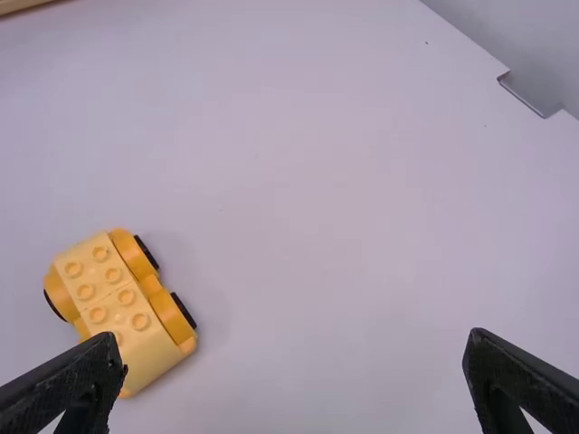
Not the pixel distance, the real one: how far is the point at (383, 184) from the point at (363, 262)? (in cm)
That's roughly 7 centimeters.
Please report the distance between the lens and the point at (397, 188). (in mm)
The depth is 289 millimeters.
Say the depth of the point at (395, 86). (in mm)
Around 348 millimeters.
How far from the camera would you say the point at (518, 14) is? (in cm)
Approximately 37 centimeters.
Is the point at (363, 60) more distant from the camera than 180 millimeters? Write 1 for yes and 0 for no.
1
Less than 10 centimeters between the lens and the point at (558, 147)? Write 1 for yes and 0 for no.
0
